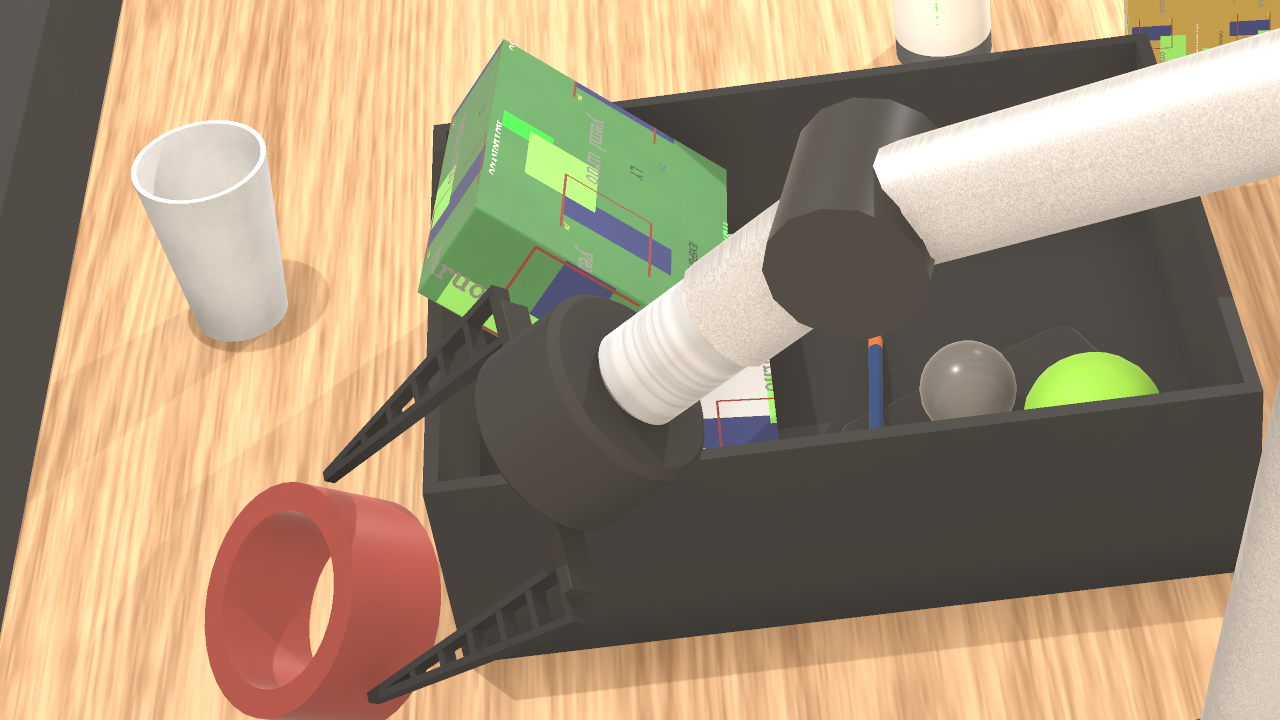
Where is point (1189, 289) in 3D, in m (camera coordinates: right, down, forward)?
(0.286, -0.037, 1.409)

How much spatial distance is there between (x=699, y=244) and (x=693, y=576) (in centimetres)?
18.4

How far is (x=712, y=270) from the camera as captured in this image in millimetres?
997

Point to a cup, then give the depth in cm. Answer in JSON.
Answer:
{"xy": [219, 228], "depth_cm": 152.1}

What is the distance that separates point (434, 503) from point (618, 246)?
0.16m

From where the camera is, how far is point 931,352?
1496mm

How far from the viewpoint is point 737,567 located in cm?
133.1

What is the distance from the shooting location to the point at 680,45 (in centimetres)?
175.7

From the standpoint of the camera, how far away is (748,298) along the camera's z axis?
0.99 m

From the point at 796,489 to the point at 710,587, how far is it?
77 millimetres

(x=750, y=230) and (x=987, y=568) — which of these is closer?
(x=750, y=230)

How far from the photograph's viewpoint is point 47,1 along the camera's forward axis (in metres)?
2.00

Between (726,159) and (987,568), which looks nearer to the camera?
(987,568)

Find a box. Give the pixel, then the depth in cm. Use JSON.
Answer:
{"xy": [563, 197], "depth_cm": 136.0}

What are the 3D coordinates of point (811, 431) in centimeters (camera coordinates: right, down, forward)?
(9.3, 3.9, 146.0)

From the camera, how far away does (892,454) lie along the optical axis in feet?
4.22

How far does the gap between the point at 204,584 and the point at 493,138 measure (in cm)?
28.8

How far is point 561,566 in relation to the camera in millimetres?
1046
